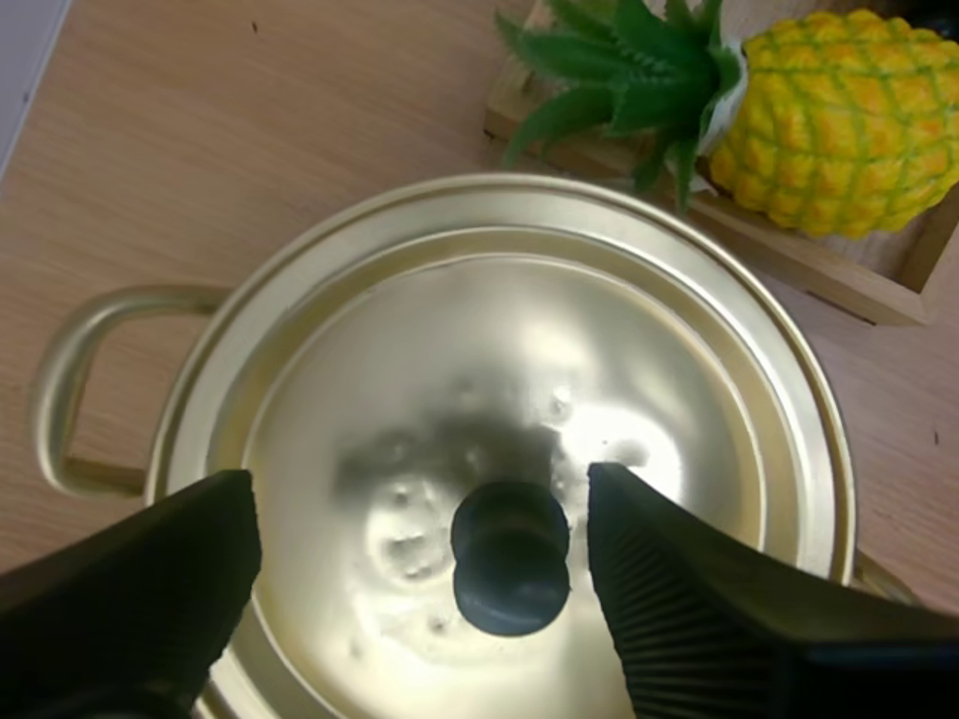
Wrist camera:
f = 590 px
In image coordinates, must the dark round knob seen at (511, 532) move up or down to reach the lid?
up
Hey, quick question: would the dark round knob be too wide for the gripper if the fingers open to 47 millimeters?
No.
